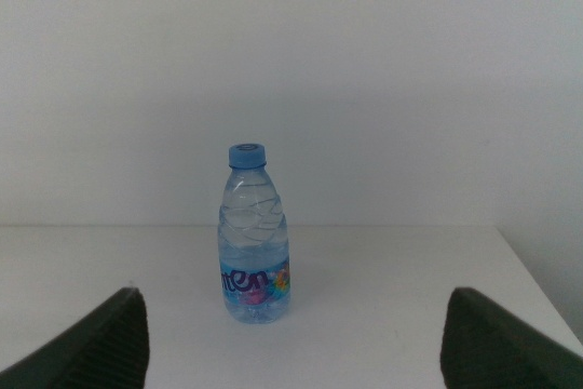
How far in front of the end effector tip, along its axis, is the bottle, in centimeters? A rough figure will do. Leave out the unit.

29

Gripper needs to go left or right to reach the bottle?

left

